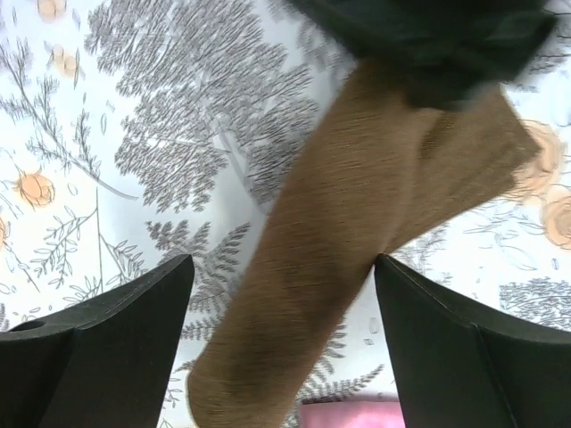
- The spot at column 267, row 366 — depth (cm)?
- Roughly 15.2 cm.
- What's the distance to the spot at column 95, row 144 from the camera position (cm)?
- Roughly 18.0 cm.
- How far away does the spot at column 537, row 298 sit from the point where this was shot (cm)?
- Roughly 17.6 cm.
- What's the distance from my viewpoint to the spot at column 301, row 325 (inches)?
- Roughly 5.8 in.
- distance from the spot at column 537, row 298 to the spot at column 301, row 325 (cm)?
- Roughly 12.5 cm.
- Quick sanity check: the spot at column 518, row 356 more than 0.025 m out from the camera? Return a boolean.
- True
